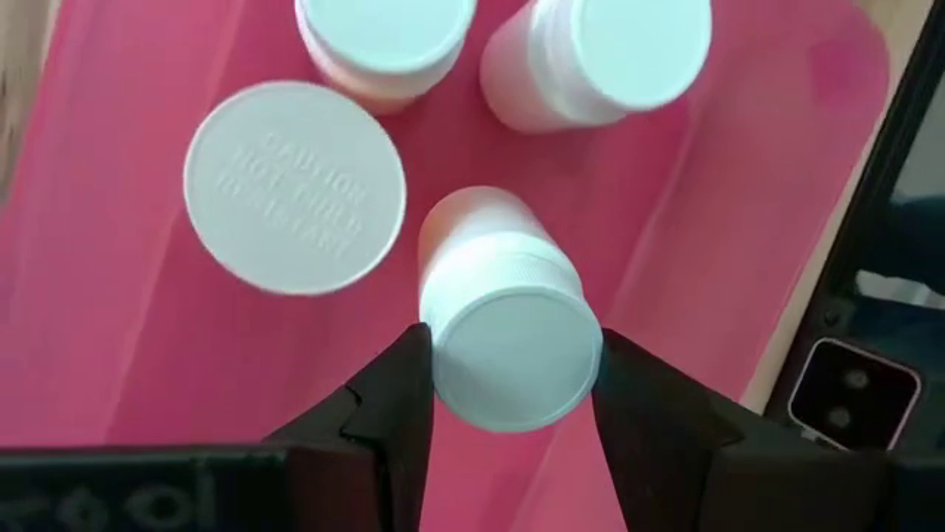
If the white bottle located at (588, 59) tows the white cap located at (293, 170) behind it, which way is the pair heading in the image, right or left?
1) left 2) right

2

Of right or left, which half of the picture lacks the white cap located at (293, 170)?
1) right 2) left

1

